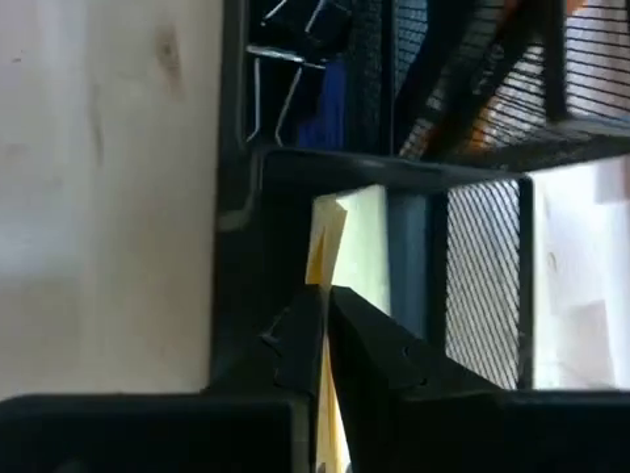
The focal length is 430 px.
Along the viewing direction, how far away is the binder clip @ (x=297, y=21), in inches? Relative to the camera, the binder clip @ (x=297, y=21) sits at a depth of 6.9 in.
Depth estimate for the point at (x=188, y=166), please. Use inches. Seen from the camera, the point at (x=188, y=166) lies at a depth of 6.4 in.
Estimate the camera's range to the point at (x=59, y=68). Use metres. The depth of the point at (x=59, y=68) is 0.144 m.
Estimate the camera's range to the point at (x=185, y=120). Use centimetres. Seen from the camera, the point at (x=185, y=120) lies at a depth of 16.2 cm.
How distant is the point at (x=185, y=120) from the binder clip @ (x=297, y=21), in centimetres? Taking depth into account, the binder clip @ (x=297, y=21) and the point at (x=185, y=120) are 6.2 cm apart.
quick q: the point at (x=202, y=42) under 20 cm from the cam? yes
